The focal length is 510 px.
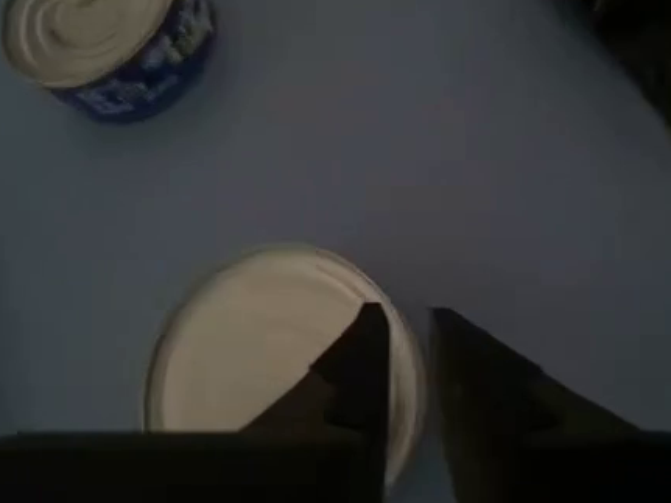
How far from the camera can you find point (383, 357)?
81mm

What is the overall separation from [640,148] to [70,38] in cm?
22.7

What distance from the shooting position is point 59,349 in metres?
0.21

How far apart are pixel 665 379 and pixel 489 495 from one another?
108mm

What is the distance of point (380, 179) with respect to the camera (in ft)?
0.62

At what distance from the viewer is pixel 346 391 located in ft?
0.22

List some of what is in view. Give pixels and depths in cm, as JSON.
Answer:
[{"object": "silver-topped tin", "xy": [95, 21], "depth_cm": 21.5}]

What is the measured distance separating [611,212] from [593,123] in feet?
0.11

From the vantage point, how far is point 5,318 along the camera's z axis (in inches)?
8.91

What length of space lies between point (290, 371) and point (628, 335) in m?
0.10

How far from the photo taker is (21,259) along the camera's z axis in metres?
0.23

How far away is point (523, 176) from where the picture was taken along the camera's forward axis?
0.569 feet

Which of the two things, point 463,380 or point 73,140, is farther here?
point 73,140

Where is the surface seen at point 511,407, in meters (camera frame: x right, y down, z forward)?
(0.023, 0.020, 0.063)

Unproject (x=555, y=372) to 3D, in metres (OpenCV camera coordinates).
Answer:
(0.069, 0.038, 0.154)

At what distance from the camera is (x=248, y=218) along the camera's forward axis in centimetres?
20.3

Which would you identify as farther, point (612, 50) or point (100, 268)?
point (100, 268)
